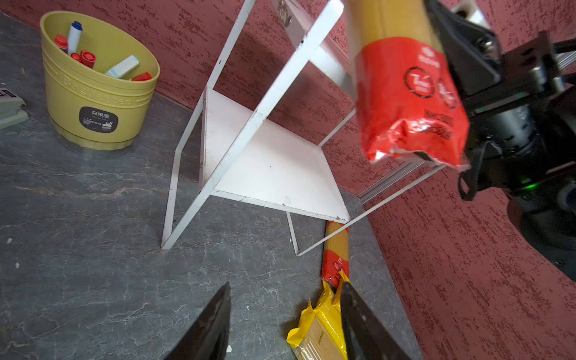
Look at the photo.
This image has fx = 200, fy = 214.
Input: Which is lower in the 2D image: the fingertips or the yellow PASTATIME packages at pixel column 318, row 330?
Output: The yellow PASTATIME packages at pixel column 318, row 330
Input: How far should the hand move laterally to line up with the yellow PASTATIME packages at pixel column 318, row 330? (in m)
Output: 0.061 m right
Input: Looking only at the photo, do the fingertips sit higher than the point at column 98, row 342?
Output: Yes
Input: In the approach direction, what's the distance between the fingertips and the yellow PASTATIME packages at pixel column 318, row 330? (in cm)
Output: Approximately 15.3 cm
